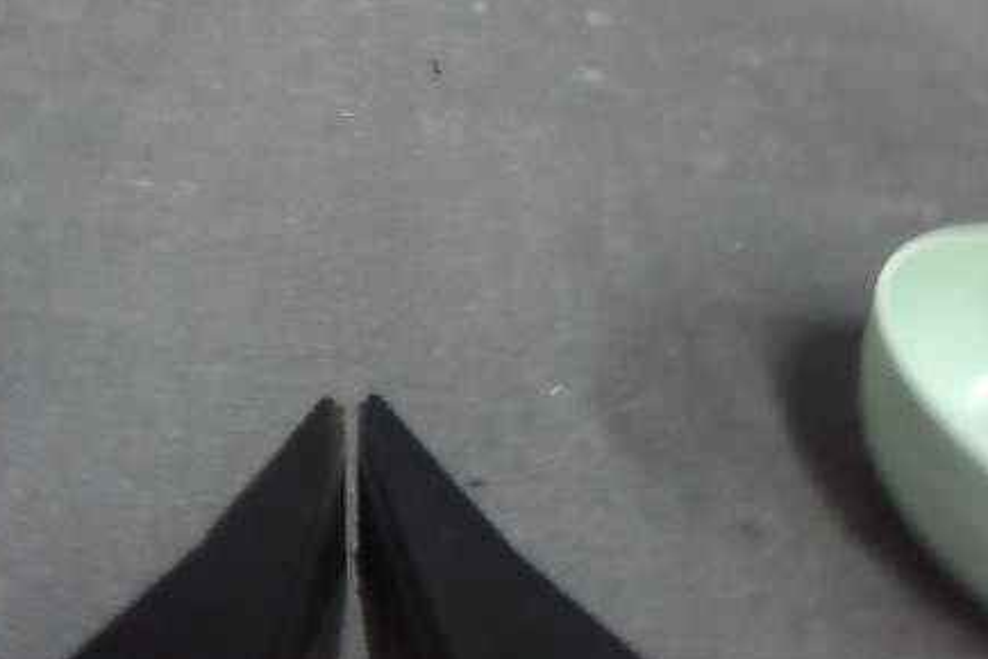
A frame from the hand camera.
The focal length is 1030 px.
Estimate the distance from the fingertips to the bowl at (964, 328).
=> 0.260m
